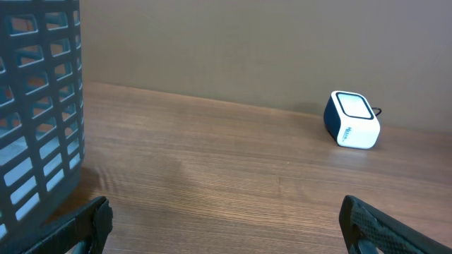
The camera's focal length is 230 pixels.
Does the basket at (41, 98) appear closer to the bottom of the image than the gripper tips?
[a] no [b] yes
[a]

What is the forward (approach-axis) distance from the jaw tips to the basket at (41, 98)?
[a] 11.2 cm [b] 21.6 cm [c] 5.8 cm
[a]

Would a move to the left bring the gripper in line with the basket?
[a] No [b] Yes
[b]

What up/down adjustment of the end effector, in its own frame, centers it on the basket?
up: 1.0 cm

